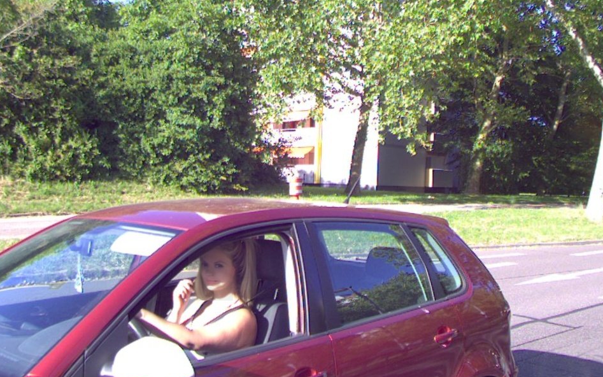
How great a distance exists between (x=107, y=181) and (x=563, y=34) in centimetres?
2065

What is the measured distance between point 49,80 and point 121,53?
3.33 m

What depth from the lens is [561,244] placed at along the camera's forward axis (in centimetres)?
1760

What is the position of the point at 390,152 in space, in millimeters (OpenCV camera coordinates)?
(6355, -2505, 46813)

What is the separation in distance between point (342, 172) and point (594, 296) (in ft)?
125

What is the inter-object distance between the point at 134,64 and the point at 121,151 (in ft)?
10.5

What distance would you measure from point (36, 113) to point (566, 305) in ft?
55.7

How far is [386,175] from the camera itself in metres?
46.4

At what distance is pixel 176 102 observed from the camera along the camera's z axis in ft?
72.9

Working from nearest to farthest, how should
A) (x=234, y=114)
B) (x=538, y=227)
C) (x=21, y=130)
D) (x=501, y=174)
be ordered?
(x=21, y=130)
(x=538, y=227)
(x=234, y=114)
(x=501, y=174)

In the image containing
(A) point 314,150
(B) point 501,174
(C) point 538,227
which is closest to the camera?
(C) point 538,227

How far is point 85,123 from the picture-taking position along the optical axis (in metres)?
21.6

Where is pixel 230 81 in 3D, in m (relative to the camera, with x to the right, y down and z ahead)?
(-2.75, -3.91, 23.73)

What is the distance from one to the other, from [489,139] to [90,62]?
23514 millimetres

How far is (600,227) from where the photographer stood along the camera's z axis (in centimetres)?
2096

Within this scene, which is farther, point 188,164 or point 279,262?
point 188,164

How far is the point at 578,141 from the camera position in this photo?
137ft

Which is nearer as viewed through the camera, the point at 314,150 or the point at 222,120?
the point at 222,120

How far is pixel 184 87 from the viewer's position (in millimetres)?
22014

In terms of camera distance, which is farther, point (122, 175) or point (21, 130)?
point (122, 175)

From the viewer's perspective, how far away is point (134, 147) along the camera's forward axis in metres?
21.4

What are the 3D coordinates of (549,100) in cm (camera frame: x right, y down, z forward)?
(1539, -530, 4126)

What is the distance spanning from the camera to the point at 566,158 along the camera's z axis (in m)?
40.2
